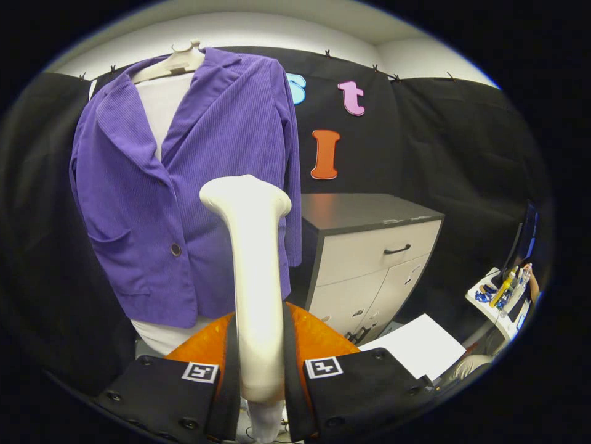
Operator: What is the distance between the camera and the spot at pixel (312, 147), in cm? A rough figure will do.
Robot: 101 cm.
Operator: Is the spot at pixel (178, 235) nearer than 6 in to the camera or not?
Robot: No.
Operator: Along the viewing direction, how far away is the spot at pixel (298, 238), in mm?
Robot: 425 mm.
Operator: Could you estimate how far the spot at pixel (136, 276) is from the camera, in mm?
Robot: 280 mm.
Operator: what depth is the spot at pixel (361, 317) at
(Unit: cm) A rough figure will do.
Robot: 65 cm.
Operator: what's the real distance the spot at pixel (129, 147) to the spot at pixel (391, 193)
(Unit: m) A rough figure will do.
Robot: 1.40 m.
